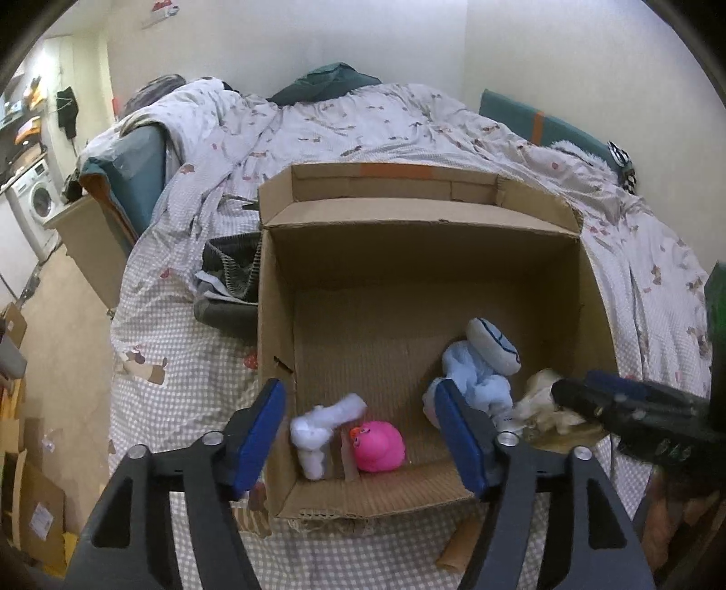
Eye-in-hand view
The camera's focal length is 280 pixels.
**Question:** Judging from the image, how far is the spot at <387, 78> from the spot at <366, 94>, in centimeters?
**Answer:** 35.5 centimeters

**Question:** How far does the spot at <163, 269> sit from the spot at <250, 97>, in centimeters?
**Answer:** 110.6 centimeters

**Question:** Which is nearer to the camera, would you say: the spot at <366, 94> or the spot at <387, 78>?
**Answer:** The spot at <366, 94>

**Question:** Estimate depth: the spot at <479, 390>. In centimeters, please.
**Answer:** 20.3 centimeters

**Question:** The spot at <163, 269> or the spot at <367, 112>, farther from camera?
**Answer:** The spot at <367, 112>

